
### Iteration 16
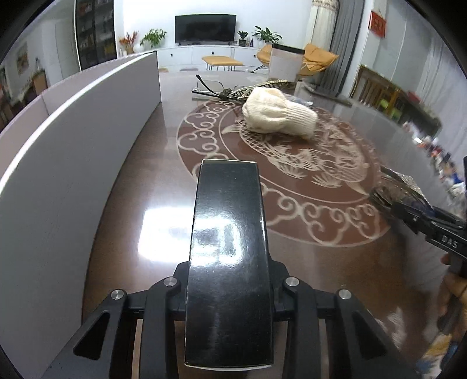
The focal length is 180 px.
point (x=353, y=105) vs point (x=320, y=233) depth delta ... 10.7 inches
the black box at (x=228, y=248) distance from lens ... 3.3 inches

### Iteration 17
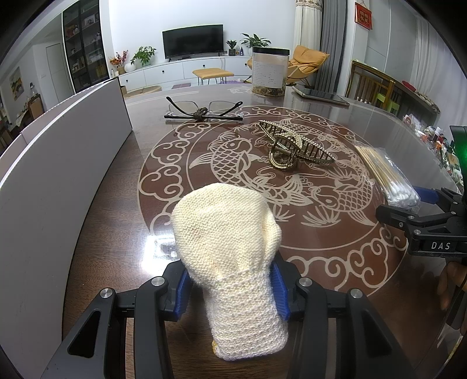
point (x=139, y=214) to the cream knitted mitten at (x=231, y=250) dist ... 4.2 inches
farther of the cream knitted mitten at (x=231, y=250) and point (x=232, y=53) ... point (x=232, y=53)
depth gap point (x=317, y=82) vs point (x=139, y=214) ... 81.2 inches
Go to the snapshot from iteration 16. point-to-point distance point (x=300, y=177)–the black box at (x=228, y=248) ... 5.5 inches

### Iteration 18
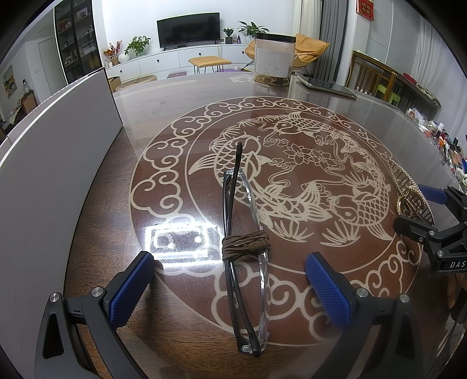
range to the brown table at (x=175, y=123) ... 8.6 inches
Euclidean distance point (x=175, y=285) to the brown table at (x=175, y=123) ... 7.9 inches
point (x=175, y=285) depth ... 4.1 inches
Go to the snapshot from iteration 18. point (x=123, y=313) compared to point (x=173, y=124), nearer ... point (x=123, y=313)
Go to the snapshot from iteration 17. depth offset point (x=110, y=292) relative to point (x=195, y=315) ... -1.5 inches
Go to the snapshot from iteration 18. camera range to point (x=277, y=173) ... 6.3 inches
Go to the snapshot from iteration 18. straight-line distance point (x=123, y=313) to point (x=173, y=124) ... 8.7 inches
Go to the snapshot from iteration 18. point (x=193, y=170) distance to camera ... 6.4 inches
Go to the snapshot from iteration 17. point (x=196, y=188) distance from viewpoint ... 6.7 inches
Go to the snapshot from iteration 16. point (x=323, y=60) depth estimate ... 67.8 inches
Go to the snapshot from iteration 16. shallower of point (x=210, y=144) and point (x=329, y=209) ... point (x=329, y=209)
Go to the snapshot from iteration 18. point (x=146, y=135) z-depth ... 8.1 inches
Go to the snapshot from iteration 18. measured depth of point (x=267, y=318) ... 3.6 inches
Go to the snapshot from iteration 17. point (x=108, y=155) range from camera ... 7.7 inches
